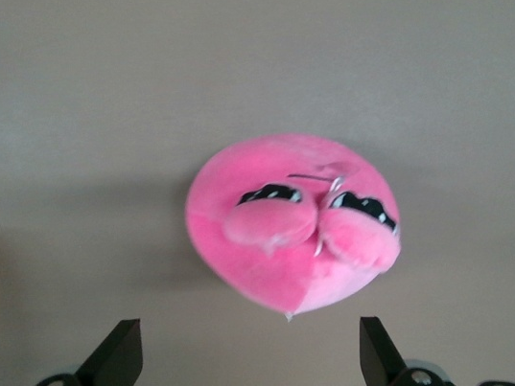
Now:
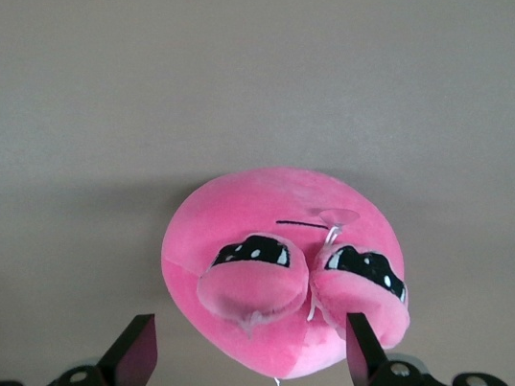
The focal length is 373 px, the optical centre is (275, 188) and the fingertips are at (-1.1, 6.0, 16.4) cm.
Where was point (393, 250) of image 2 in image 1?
[389, 200]
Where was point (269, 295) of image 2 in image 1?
[285, 222]
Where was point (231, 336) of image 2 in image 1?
[250, 273]
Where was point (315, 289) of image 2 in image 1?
[321, 224]
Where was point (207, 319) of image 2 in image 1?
[231, 257]
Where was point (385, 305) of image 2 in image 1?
[379, 233]
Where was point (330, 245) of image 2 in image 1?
[334, 192]
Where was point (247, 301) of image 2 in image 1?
[268, 227]
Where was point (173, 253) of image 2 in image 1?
[198, 205]
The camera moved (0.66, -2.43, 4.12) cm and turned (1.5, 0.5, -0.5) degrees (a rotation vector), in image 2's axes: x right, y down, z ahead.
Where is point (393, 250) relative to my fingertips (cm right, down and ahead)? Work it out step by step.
In image 1: (389, 200)
Lens distortion: small
Corrected for the turn = (389, 200) rotated by (-1.5, -0.5, 0.5) degrees = (385, 211)
Disparity in y = 211 - 250 = -39 px
Pixels from centre = 211 - 188 = 23 px
Depth = (focal length × move down - pixels from centre × move ahead) / disparity = (373 × (-2.43) - 23 × 4.12) / (-39) = (-906.39 - 94.76) / (-39) = -1001.15 / (-39) = 25.7 cm
Right of the camera = (x - centre x) × depth / focal length = (393 - 275) × 25.7 / 373 = 8.1 cm
Down from the camera = (y - centre y) × depth / focal length = (250 - 188) × 25.7 / 373 = 4.3 cm
Offset = (right, down, depth) - fingertips = (8.1, 4.3, 25.7) - (-1.1, 6.0, 16.4) = (9.2, -1.7, 9.3) cm
Between the fingers? no
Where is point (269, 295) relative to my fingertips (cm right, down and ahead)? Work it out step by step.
In image 1: (285, 222)
Lens distortion: small
Corrected for the turn = (285, 222) rotated by (-1.5, -0.5, 0.5) degrees = (281, 232)
Disparity in y = 232 - 295 = -63 px
Pixels from centre = 232 - 188 = 44 px
Depth = (focal length × move down - pixels from centre × move ahead) / disparity = (373 × (-2.43) - 44 × 4.12) / (-63) = (-906.39 - 181.28) / (-63) = -1087.67 / (-63) = 17.3 cm
Right of the camera = (x - centre x) × depth / focal length = (269 - 275) × 17.3 / 373 = -0.3 cm
Down from the camera = (y - centre y) × depth / focal length = (295 - 188) × 17.3 / 373 = 5.0 cm
Offset = (right, down, depth) - fingertips = (-0.3, 5.0, 17.3) - (-1.1, 6.0, 16.4) = (0.8, -1.0, 0.9) cm
Between the fingers? maybe
